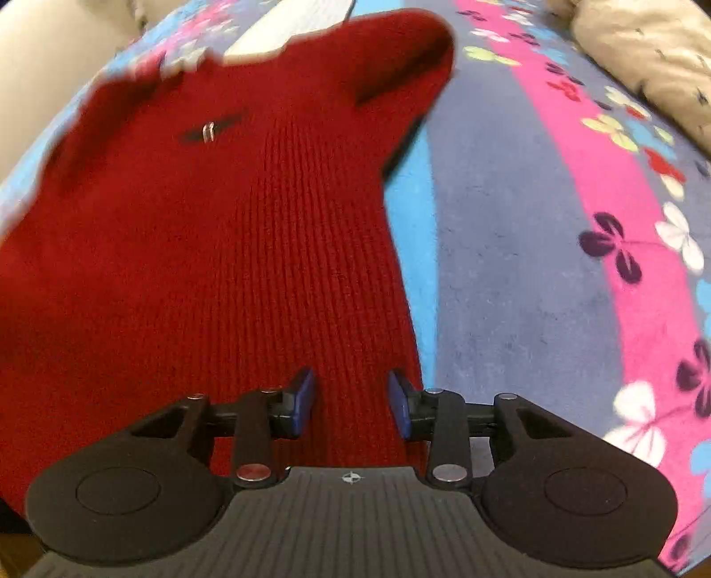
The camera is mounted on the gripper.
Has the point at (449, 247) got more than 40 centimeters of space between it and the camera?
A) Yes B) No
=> B)
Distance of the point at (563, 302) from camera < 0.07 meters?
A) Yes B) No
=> B)
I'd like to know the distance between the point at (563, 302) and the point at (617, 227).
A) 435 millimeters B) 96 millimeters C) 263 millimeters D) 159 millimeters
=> B)
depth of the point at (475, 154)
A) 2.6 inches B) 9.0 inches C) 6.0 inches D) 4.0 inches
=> B)
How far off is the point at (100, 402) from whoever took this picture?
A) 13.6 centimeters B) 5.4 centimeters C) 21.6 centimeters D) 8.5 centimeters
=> A)
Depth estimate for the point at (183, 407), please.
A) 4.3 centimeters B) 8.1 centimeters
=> B)
